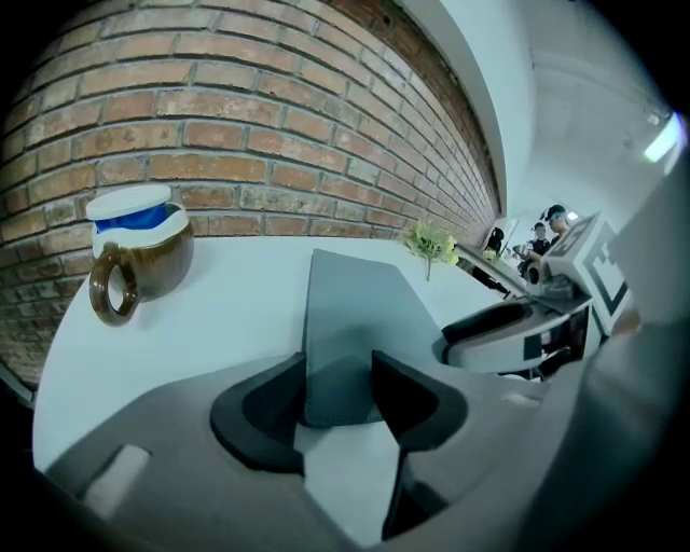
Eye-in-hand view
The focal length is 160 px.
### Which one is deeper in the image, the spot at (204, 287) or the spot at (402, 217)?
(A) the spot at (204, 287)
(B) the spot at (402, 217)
(B) the spot at (402, 217)

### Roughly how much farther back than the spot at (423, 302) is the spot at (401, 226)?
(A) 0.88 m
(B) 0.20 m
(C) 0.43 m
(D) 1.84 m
(C) 0.43 m

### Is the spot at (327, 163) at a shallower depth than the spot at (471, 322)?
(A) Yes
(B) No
(B) No

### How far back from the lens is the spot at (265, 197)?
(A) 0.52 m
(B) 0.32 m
(B) 0.32 m

